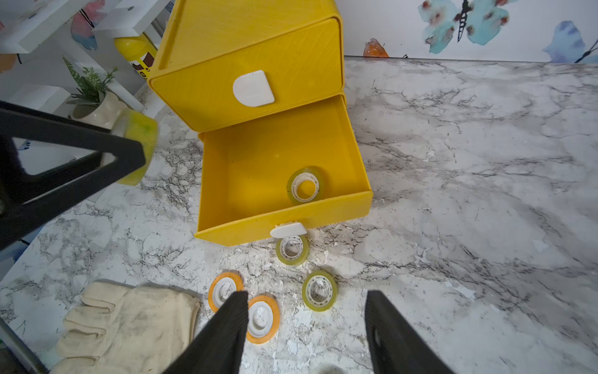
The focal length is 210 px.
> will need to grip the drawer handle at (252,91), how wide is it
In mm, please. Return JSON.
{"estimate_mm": 37}
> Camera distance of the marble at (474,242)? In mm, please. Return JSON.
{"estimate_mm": 275}
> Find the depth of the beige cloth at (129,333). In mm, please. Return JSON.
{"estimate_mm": 317}
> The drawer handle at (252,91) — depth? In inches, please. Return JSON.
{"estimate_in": 8.2}
